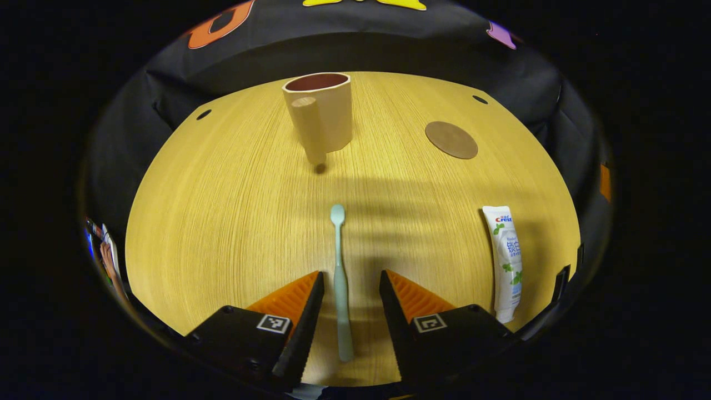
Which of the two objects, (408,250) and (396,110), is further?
(396,110)

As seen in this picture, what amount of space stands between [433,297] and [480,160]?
23.0 cm

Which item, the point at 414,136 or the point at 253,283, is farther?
the point at 414,136

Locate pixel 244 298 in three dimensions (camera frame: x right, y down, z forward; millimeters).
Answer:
(-112, 109, 131)

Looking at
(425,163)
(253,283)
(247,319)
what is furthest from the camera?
(425,163)

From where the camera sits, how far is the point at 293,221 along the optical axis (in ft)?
0.557

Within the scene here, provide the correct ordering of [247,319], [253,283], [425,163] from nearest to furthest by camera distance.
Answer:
1. [247,319]
2. [253,283]
3. [425,163]

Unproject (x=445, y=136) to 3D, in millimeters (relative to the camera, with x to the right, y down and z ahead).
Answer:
(139, -116, 228)

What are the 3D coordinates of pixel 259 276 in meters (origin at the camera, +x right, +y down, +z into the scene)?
(-0.093, 0.081, 0.143)

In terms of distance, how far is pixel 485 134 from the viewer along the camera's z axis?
244 mm

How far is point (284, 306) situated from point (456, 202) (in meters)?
0.197

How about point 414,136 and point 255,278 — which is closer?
point 255,278

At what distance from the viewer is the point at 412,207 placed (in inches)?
6.92

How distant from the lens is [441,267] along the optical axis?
14.6 cm

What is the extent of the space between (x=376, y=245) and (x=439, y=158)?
0.151 metres

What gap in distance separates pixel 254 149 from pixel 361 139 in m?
0.157

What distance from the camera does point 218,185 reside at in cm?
19.5

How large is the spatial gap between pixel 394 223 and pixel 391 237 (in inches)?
0.66

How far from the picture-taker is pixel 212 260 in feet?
0.483

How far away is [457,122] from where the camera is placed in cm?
25.5

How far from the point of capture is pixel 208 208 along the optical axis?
179 millimetres

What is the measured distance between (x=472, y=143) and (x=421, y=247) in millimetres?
215

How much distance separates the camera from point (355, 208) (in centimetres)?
17.6
